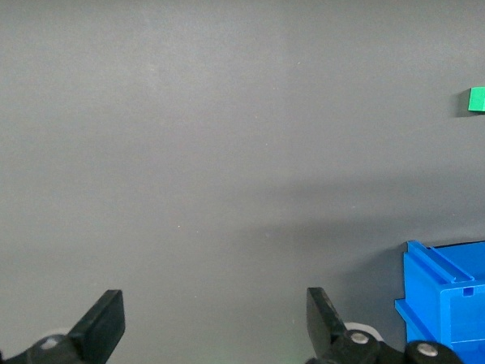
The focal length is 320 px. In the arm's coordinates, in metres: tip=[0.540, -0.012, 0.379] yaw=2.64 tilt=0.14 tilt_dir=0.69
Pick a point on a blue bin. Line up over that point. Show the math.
Blue bin: pixel (448, 309)
Going straight down, the gripper lands at: (241, 179)
Offset right in the picture ≈ 0.293 m
Offset up in the picture ≈ -0.163 m
Picture right, in the arm's axes = (cos(yaw), sin(yaw)) = (cos(2.64), sin(2.64)) = (-0.877, 0.481)
Picture up, in the arm's axes = (-sin(yaw), cos(yaw)) = (-0.481, -0.877)
Move = offset right × picture right + offset up × picture up = 0.293 × (-0.877, 0.481) + (-0.163) × (-0.481, -0.877) = (-0.179, 0.284) m
Goal = tip + move = (0.540, -0.012) + (-0.179, 0.284) = (0.361, 0.272) m
Length of the move = √((-0.179)² + 0.284²) = 0.336 m
Lined up before the move (within 0.02 m)? 0.336 ≥ 0.02, so no
